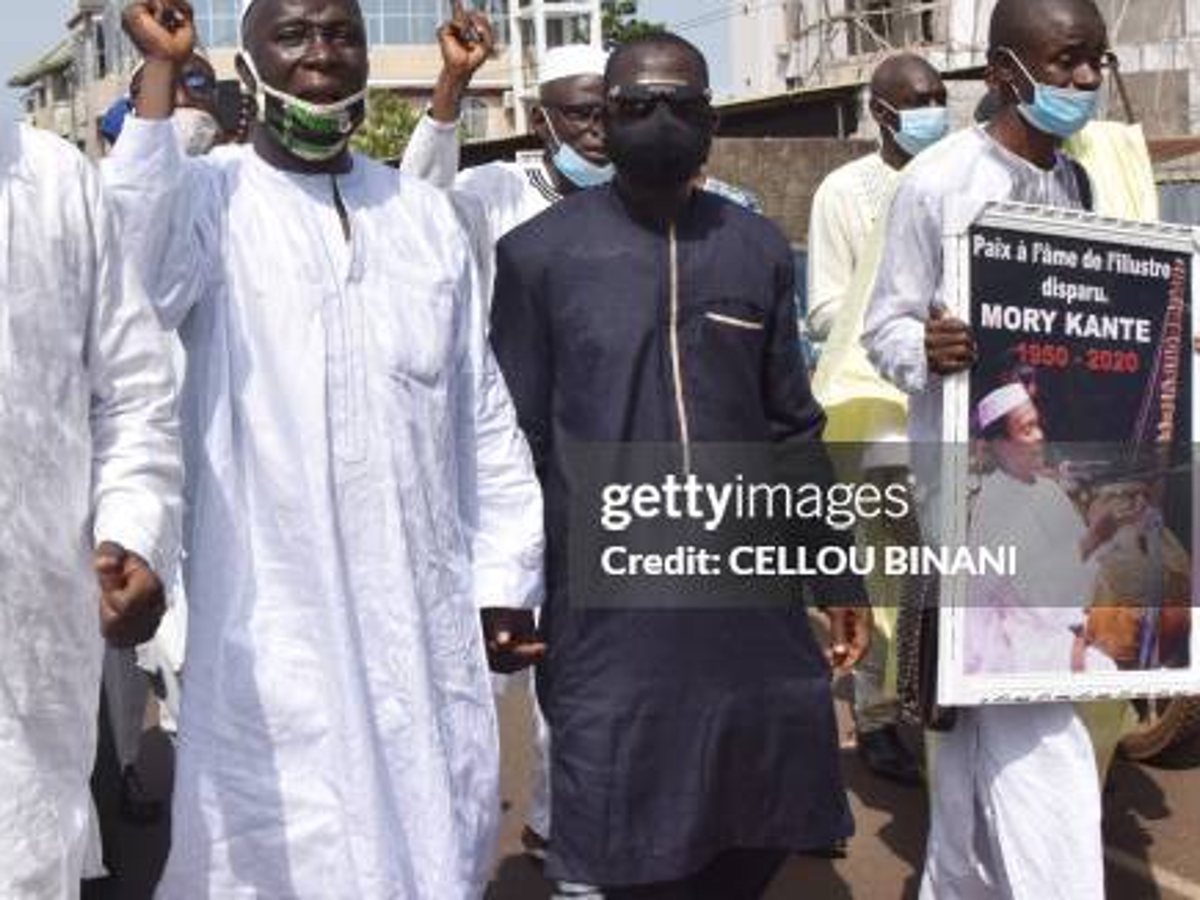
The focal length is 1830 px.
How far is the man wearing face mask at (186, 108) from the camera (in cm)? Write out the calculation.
Endpoints: (195, 54), (195, 156)
Physical size ≈ 32.9 cm
Size in pixels = 156 - 54 = 102 px
Depth = focal length · physical size / size in pixels = 1830 · 32.9 / 102 = 590.3 cm
